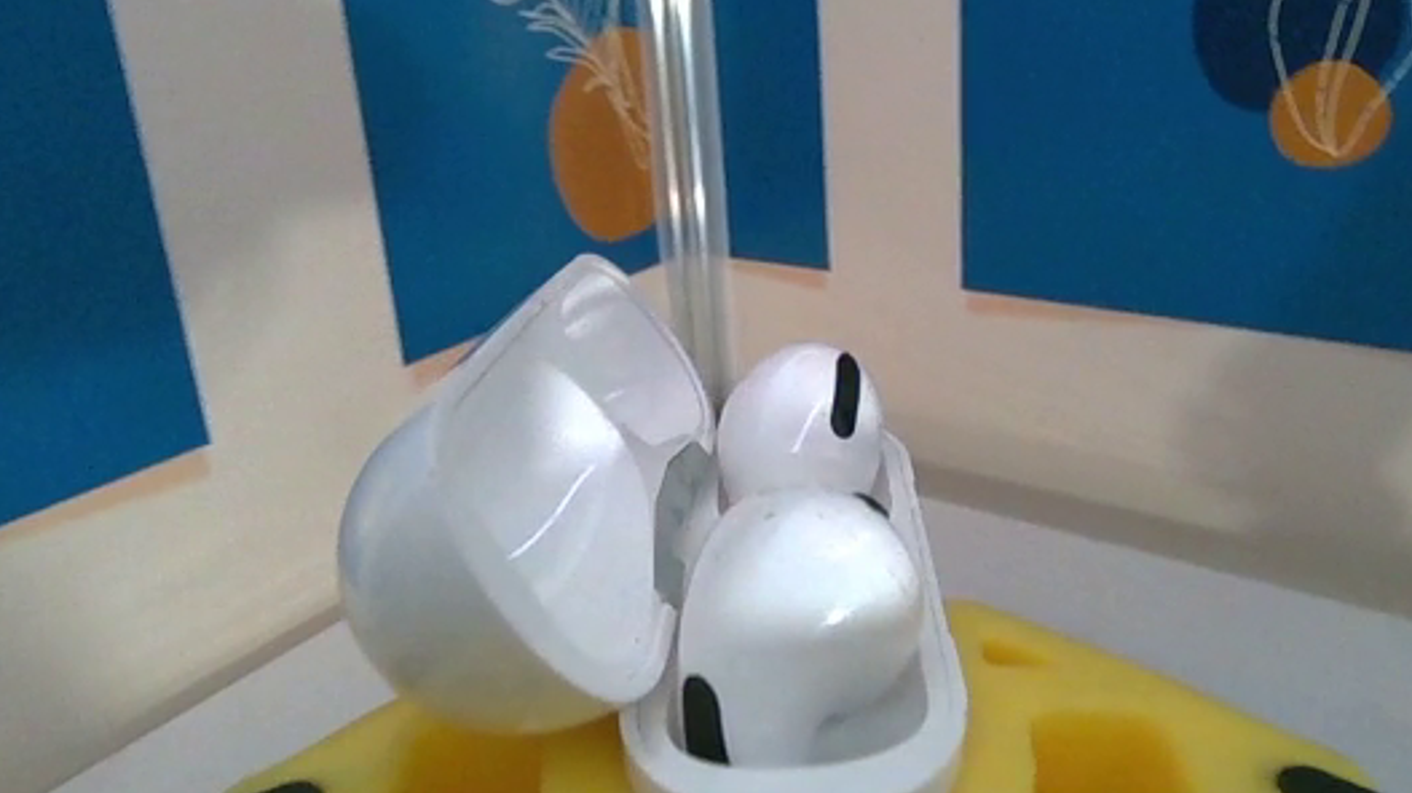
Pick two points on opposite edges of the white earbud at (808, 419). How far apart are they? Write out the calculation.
Real span: about 1.4 cm
Endpoints: (719, 427), (880, 414)
Apparent span = sqrt((880 - 719)^2 + (427 - 414)^2) = 162 px
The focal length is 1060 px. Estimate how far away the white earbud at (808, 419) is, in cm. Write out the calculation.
Distance from the camera = focal length * real span / apparent span = 1060 * 1.4 / 162 = 9.2 cm
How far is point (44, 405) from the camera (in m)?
0.501
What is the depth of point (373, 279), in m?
0.643
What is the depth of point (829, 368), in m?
0.093
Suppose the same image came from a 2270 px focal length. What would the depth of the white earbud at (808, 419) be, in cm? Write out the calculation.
Distance from the camera = focal length * real span / apparent span = 2270 * 1.4 / 162 = 19.6 cm
